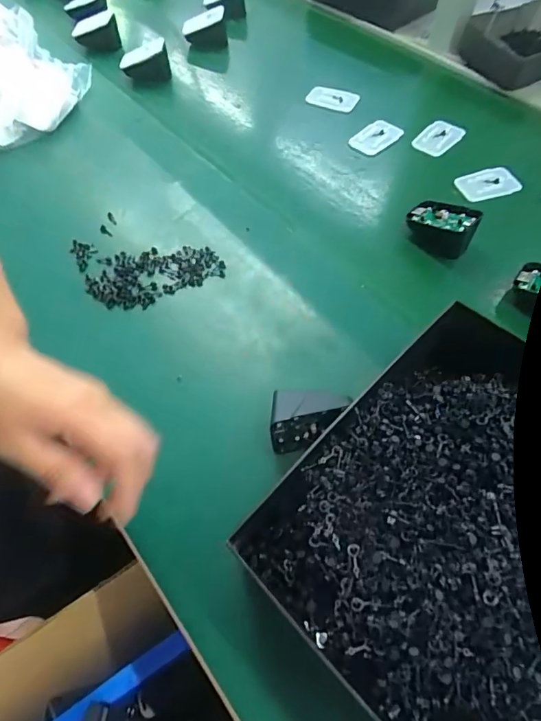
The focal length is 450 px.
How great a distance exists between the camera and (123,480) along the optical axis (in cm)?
26.2

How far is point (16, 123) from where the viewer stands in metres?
0.561

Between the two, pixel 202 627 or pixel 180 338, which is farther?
pixel 180 338

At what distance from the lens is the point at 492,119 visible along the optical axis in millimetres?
589

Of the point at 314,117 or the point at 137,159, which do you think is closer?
the point at 137,159

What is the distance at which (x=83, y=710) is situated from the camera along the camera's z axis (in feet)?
1.388

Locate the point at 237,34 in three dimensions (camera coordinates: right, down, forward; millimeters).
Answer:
(-50, -503, 700)

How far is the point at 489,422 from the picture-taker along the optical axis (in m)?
0.277

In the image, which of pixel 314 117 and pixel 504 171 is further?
pixel 314 117

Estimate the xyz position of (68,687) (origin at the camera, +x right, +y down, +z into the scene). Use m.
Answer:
(-0.219, 0.354, 0.492)

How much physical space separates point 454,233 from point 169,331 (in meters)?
0.291

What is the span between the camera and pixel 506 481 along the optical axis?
255mm

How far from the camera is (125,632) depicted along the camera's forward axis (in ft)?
1.663

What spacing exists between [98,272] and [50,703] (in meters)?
0.461

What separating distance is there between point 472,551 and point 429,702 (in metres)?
0.075

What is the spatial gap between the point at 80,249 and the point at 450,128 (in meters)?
0.465

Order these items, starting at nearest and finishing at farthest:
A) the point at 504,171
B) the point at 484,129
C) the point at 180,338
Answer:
the point at 180,338 → the point at 504,171 → the point at 484,129

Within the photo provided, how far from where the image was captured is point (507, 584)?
22.2 centimetres

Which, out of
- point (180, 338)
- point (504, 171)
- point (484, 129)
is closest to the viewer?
point (180, 338)

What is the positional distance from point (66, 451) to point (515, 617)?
0.245 metres

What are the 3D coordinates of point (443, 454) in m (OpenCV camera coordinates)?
(0.106, 0.057, 0.277)

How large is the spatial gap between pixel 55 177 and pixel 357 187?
380 mm

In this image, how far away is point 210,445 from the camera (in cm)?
37.2
